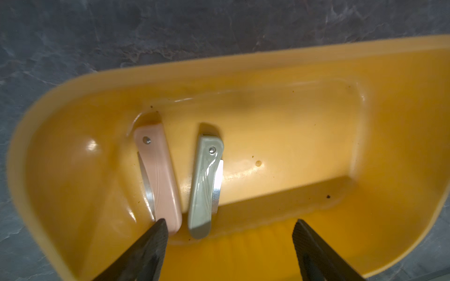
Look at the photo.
In image terms, is the pink knife at pixel (x=158, y=175) left of the end effector?
Options: No | Yes
Answer: Yes
Approach-axis distance from fingertips to the pink knife at pixel (x=158, y=175), please.
Options: 2.7in | 5.1in | 1.4in
Answer: 1.4in
up or down, end-effector frame, gripper line to the pink knife at pixel (x=158, y=175), how far
Answer: Up: 0.3in.
